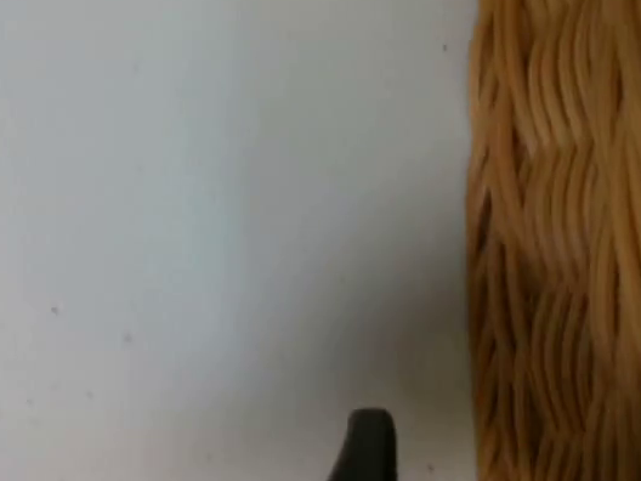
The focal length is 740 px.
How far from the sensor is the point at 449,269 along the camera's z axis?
0.532 ft

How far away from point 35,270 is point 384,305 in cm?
6.8

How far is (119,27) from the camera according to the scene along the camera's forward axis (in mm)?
131

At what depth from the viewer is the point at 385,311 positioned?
0.509ft

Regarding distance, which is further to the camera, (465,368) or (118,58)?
(465,368)

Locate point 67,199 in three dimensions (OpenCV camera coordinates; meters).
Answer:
(-0.043, -0.007, 0.128)

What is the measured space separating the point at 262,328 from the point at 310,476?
32mm

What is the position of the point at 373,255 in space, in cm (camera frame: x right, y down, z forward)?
(1.1, 0.3, 15.4)

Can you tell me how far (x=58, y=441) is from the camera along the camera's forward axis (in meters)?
0.129

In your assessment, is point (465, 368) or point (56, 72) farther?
point (465, 368)

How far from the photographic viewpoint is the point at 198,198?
0.138 metres

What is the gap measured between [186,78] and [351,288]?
52 mm

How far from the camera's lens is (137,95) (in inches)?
5.23

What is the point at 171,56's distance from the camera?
0.444ft

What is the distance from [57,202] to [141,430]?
43 millimetres

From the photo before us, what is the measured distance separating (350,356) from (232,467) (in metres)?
0.031

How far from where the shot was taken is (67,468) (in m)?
0.130

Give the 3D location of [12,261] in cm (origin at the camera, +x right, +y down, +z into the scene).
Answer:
(-5.1, 0.4, 12.5)

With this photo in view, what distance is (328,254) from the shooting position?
0.150 metres

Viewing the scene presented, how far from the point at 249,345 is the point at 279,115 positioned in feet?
0.147
